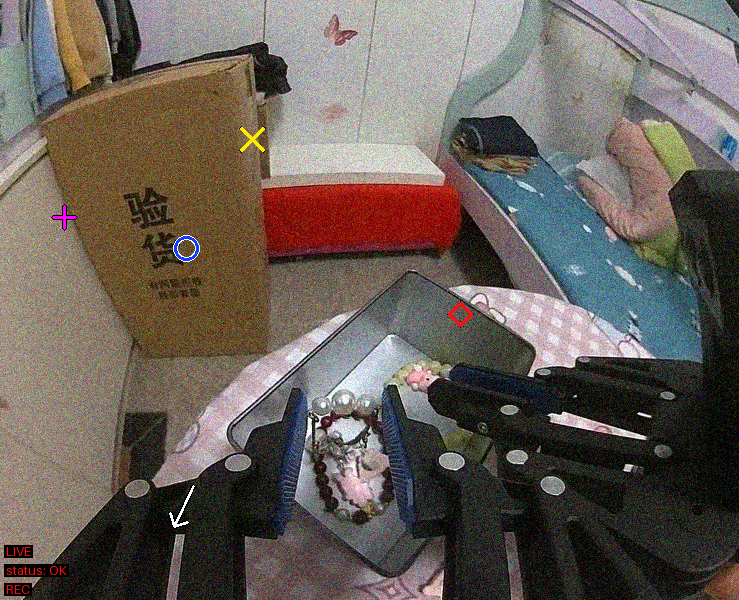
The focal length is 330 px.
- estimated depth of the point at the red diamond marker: 202 mm.
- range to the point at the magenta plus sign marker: 514 mm.
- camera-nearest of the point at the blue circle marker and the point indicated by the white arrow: The point indicated by the white arrow.
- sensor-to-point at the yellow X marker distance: 689 mm.
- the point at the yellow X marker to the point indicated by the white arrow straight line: 798 mm.
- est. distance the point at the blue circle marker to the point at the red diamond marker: 713 mm.
